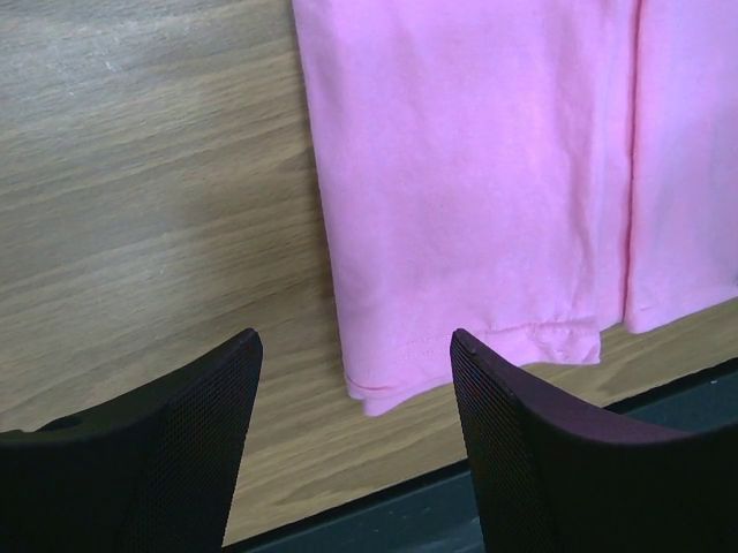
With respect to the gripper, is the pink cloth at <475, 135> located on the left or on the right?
Right.
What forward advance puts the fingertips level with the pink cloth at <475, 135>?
3.1 inches.
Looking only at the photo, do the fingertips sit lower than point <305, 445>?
No.
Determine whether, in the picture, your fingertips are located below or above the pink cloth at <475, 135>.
Below.
